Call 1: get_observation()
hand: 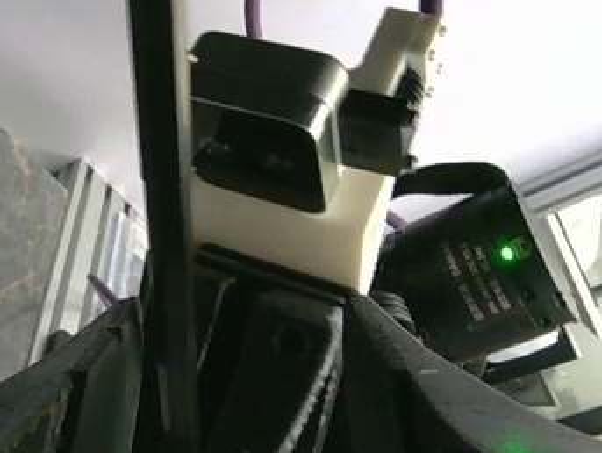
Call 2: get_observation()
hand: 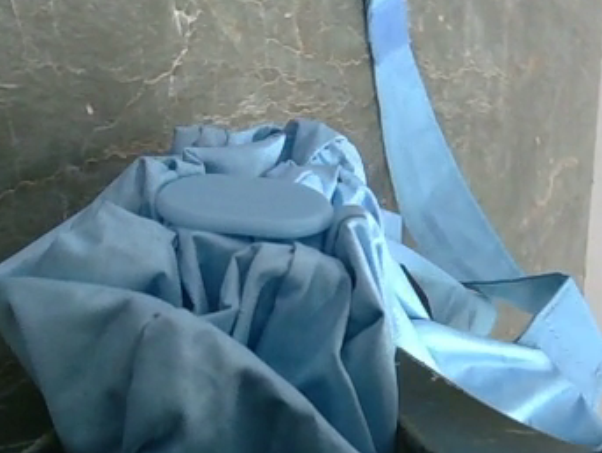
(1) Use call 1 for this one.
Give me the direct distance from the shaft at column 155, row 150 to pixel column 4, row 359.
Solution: 16.8 inches.
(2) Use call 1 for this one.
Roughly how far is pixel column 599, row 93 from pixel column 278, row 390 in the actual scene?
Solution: 24.1 inches.
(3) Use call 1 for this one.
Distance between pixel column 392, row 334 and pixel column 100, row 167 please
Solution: 24.5 inches.
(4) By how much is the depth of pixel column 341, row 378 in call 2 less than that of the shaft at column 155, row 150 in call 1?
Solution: 1.0 inches.
